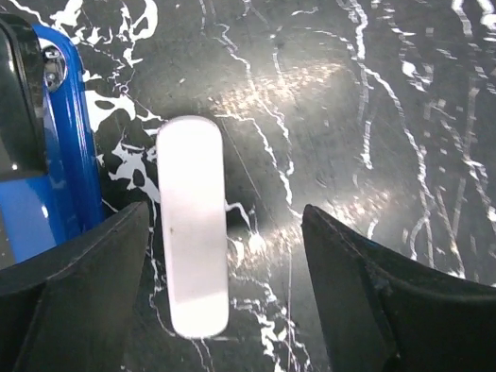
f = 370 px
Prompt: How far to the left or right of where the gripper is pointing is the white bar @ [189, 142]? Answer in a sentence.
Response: Taken left-right from the claw, the white bar is located 0.015 meters to the left.

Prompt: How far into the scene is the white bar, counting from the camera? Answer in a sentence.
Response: The image puts the white bar at a depth of 0.153 meters.

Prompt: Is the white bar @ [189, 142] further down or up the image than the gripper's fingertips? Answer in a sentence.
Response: The white bar @ [189, 142] is further up in the image.

